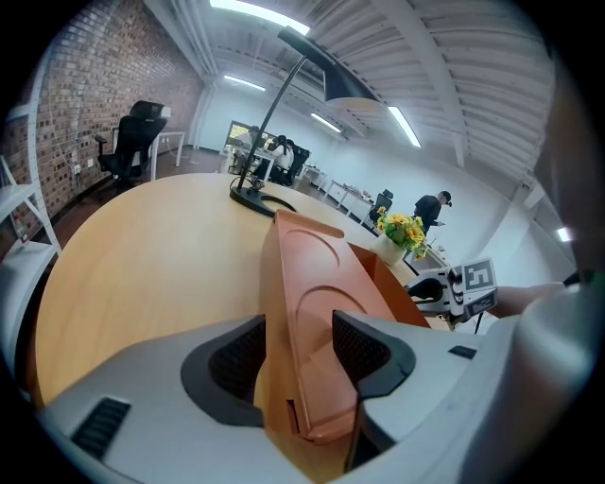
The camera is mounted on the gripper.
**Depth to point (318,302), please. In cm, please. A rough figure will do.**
12

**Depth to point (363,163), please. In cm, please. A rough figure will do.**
416

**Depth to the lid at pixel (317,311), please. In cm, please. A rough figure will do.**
12

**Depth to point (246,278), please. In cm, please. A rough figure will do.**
19

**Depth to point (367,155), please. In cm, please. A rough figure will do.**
403

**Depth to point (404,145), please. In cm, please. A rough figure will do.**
302

